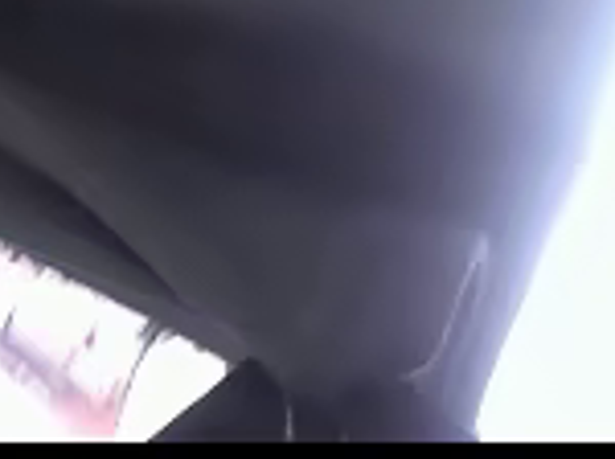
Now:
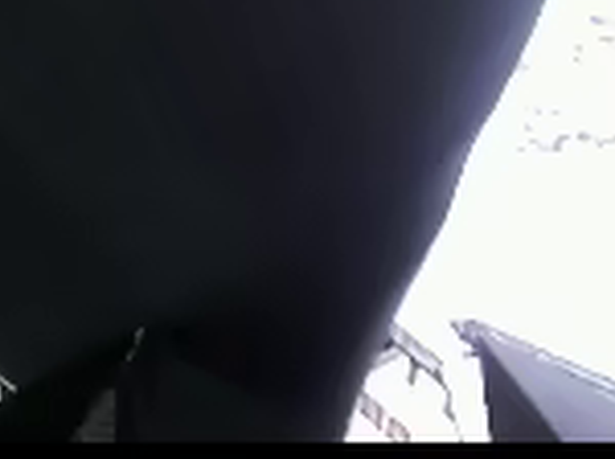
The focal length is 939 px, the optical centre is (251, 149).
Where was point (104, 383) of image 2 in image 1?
on the gripper
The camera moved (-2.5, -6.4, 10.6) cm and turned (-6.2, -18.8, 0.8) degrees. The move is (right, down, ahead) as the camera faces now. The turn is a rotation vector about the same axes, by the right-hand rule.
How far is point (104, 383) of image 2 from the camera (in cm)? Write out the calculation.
Same point in image 1: it moves with the camera, so can't triangulate
Estimated depth ≈ 13.9 cm
